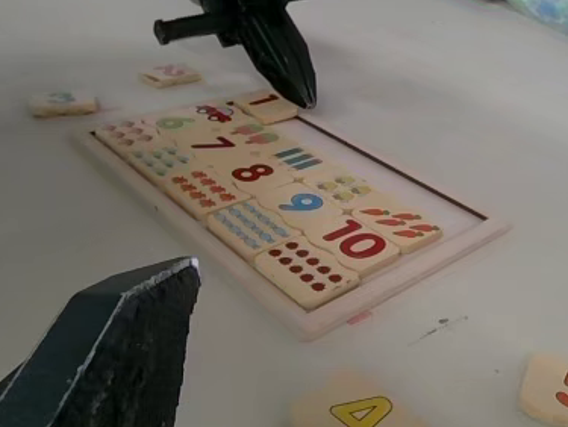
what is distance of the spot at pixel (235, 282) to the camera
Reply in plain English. It's 246 mm away.
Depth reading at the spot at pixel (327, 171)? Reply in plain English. It's about 326 mm away.
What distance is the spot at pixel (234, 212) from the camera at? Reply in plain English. 285 mm from the camera.
